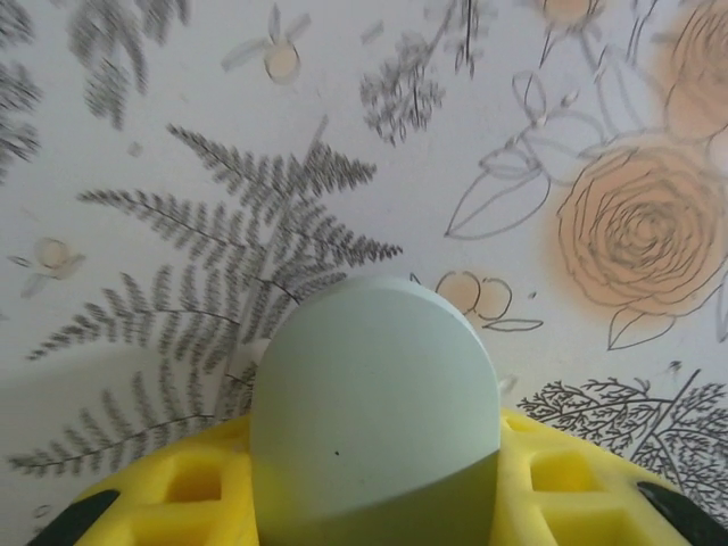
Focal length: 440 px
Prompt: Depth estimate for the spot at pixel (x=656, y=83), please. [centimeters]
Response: about 10 centimeters

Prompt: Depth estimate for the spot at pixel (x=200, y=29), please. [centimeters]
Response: about 10 centimeters

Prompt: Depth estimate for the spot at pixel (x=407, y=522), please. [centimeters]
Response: about 7 centimeters

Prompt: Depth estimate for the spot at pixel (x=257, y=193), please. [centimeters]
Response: about 10 centimeters

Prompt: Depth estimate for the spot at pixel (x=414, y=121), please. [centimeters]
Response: about 10 centimeters

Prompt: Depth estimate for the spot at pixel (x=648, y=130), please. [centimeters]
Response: about 10 centimeters

